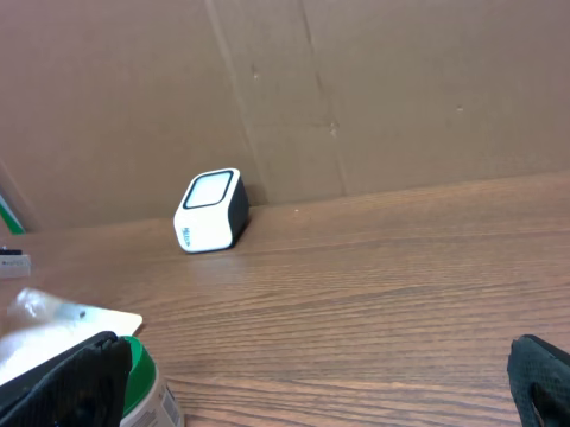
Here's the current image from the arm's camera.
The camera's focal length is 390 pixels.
1. If an object at the centre and the barcode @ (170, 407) were listed from left to right, would the barcode be listed before or after the centre object?
A. after B. before
B
2. Relative to the barcode, is steering to the left a move toward or away from it?
A. away from B. toward
B
3. Which direction, right or left, would you tug the green lid to get it nearer the middle of the image?
A. left B. right
B
